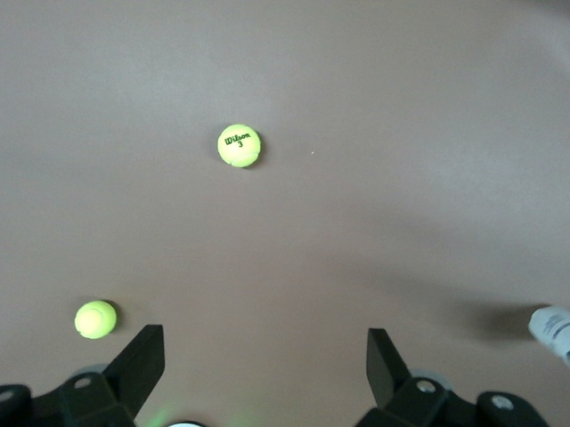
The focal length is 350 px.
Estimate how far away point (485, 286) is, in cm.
63.2
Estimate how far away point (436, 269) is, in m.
0.630
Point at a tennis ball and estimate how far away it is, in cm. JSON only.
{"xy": [238, 141], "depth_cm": 54.1}
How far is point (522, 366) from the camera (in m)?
0.660
